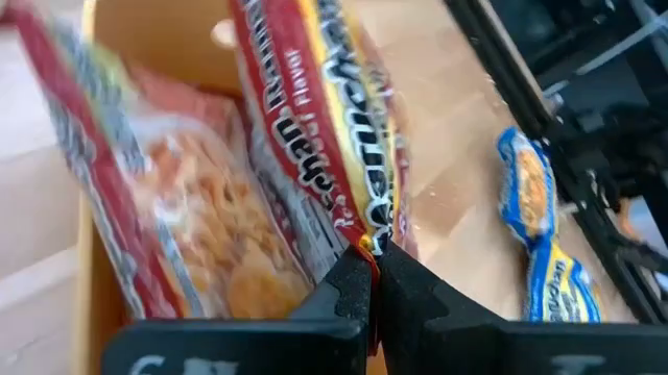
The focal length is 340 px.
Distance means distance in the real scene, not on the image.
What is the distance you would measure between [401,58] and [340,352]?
1.231 feet

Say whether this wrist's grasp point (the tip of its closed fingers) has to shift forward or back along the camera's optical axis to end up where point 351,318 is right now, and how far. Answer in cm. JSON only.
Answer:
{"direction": "back", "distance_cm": 5.1}

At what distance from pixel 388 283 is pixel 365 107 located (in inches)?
2.07

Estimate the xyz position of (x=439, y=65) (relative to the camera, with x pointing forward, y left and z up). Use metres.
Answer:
(0.415, -0.127, 0.156)

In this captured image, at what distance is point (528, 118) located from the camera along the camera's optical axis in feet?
1.630

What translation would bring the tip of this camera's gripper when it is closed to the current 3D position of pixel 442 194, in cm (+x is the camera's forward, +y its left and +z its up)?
(22.1, -9.3, 1.6)

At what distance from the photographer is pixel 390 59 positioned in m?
0.354

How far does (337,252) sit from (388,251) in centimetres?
1.7

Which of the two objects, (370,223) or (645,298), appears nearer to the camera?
(370,223)

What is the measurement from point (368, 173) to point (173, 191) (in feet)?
0.215

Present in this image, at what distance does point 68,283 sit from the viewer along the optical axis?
0.146 metres

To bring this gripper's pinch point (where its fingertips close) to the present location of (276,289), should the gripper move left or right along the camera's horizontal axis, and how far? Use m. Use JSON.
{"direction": "left", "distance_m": 0.031}

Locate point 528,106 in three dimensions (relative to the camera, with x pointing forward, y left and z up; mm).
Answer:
(505, -289, 127)

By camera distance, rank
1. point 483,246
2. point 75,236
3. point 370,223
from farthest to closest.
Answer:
point 483,246, point 75,236, point 370,223

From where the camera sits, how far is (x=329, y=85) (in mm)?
101

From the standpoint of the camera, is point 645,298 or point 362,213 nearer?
point 362,213

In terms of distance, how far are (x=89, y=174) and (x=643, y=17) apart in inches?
43.54

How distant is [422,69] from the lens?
386 mm

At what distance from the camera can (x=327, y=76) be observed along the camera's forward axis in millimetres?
101

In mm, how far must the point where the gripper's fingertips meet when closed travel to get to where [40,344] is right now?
139

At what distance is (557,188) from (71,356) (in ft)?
1.876

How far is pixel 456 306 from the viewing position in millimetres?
63

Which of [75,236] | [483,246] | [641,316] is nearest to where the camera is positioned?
[75,236]

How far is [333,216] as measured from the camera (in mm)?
99

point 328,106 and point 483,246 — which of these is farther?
point 483,246

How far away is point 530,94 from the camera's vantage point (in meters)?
0.519

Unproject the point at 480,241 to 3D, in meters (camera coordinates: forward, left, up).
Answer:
(0.343, -0.146, -0.051)
